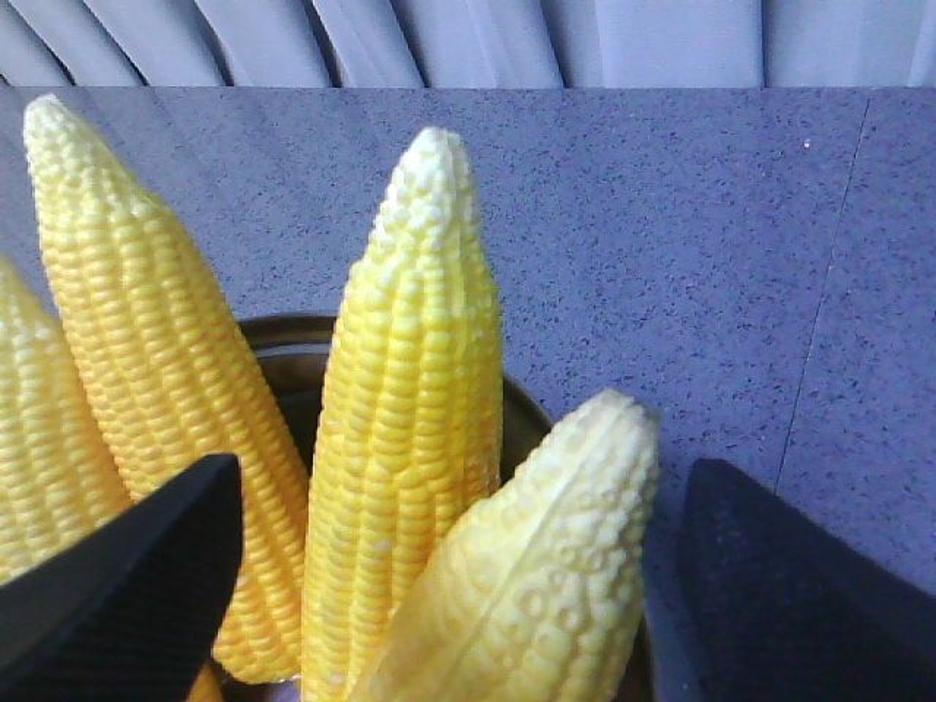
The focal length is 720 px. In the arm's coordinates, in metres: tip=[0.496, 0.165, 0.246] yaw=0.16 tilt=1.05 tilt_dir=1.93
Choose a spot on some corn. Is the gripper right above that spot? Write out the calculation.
Corn: pixel (407, 446)
Spot straight below the gripper: (487, 537)
Offset right in the picture ≈ -0.020 m
Offset up in the picture ≈ 0.026 m
Picture right, in the arm's axes = (cos(yaw), sin(yaw)) = (cos(0.16), sin(0.16)) = (0.987, 0.159)
Picture up, in the arm's axes = (-sin(yaw), cos(yaw)) = (-0.159, 0.987)
Move = offset right × picture right + offset up × picture up = -0.020 × (0.987, 0.159) + 0.026 × (-0.159, 0.987) = (-0.024, 0.022) m
Goal = tip + move = (0.496, 0.165) + (-0.024, 0.022) = (0.472, 0.187) m
Length of the move = √((-0.024)² + 0.022²) = 0.033 m
Lined up (within 0.02 m)? 0.033 ≥ 0.02, so no
